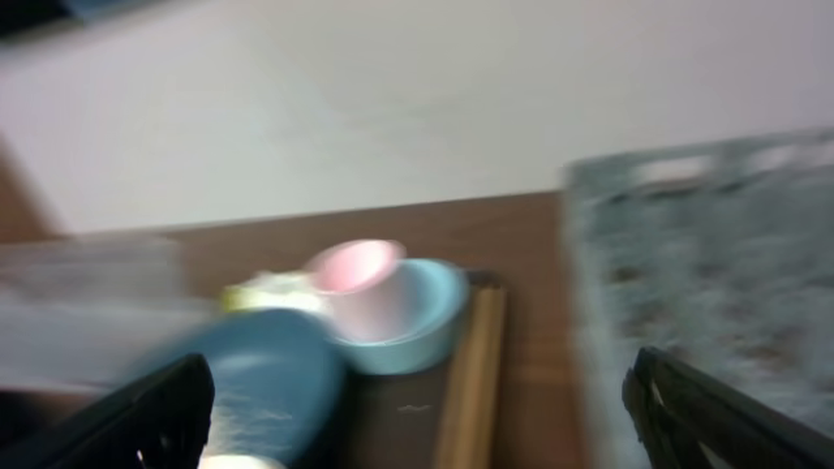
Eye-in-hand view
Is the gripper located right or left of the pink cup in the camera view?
Right.

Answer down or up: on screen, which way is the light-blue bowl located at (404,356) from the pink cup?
Down.

